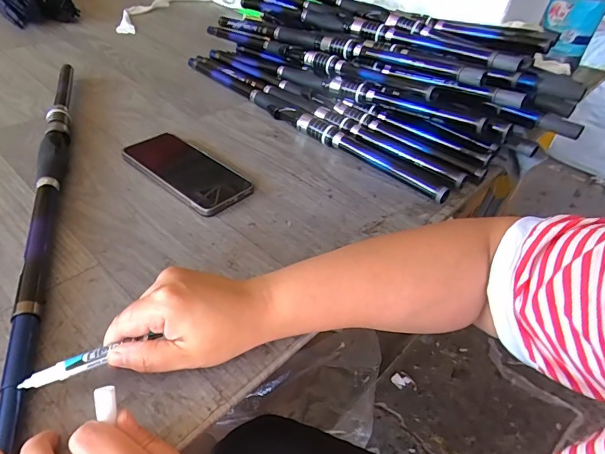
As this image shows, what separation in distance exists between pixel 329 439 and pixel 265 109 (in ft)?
1.510

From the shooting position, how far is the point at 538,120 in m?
0.550

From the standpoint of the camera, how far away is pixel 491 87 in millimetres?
538

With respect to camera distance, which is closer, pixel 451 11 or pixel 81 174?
pixel 81 174

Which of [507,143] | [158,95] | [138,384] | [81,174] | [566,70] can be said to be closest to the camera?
[138,384]

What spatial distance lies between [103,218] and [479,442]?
1.106 metres

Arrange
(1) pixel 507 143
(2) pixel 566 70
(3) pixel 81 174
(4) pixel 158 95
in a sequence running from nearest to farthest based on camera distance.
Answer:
(3) pixel 81 174, (1) pixel 507 143, (4) pixel 158 95, (2) pixel 566 70

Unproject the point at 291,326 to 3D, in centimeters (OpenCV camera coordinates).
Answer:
(-0.9, 7.2, 30.0)

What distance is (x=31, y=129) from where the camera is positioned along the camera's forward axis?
1.685ft

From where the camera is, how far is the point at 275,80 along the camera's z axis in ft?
2.247

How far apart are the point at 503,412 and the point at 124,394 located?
3.829 ft

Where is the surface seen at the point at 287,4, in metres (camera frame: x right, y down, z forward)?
(-0.031, -0.428, 0.796)

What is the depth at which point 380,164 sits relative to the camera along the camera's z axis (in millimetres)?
529

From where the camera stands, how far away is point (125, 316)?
0.267m

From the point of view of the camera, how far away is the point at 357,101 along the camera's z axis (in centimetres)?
62.9

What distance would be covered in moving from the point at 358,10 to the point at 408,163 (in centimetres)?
34.4

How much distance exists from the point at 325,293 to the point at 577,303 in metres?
0.162

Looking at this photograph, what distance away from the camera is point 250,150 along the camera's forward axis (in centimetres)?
54.5

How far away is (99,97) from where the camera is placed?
61.2 centimetres

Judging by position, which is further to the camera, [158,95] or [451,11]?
[451,11]

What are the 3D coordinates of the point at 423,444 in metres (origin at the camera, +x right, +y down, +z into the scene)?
(0.302, 0.551, 1.076)

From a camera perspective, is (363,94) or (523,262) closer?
(523,262)

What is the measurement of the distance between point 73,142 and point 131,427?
0.402 m
